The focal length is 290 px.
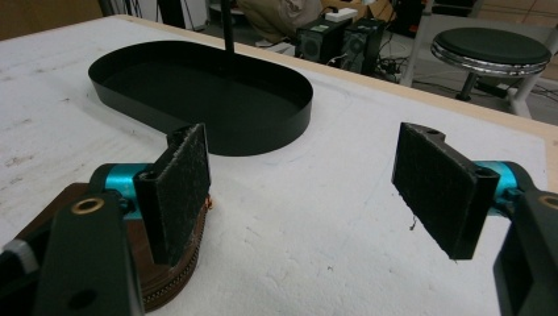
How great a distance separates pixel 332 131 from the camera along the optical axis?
0.304 metres

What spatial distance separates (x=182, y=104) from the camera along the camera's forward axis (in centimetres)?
34.4

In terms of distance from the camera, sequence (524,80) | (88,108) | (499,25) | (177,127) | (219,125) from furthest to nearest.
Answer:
(524,80) > (499,25) > (88,108) > (219,125) > (177,127)

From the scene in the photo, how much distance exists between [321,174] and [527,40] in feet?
3.408

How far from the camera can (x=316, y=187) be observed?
241 millimetres

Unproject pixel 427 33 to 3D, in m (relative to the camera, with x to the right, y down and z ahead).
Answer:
(0.794, -0.664, 1.521)

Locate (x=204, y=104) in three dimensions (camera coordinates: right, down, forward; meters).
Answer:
(-0.089, -0.064, 0.344)

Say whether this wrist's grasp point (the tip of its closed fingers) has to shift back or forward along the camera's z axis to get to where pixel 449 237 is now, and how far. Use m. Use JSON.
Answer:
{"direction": "back", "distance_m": 0.030}

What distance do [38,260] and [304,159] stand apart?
21.7cm

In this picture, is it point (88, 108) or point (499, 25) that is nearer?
point (88, 108)

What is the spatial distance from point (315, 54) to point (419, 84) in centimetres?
69.5

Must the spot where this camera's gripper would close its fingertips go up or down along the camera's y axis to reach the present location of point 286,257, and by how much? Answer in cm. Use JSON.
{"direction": "down", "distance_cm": 6.0}

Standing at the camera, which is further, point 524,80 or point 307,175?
point 524,80

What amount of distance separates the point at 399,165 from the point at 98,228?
0.106m

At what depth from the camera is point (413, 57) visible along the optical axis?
63.11 inches

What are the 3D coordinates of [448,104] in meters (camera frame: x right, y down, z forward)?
(0.212, -0.066, 0.356)

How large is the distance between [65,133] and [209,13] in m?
2.682

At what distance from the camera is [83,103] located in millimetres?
346

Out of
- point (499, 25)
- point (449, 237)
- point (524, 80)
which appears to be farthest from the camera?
point (524, 80)

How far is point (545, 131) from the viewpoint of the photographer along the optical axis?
12.25 inches

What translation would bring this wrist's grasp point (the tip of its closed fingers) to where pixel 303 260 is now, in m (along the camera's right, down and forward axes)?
(0.008, 0.061, 0.077)

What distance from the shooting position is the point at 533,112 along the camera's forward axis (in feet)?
5.057

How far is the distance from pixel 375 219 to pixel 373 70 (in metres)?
1.843

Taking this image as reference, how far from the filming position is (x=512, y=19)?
1.352 meters

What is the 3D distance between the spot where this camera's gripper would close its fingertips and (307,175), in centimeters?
14.0

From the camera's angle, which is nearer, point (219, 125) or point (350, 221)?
point (350, 221)

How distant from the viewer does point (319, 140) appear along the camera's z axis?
0.956 feet
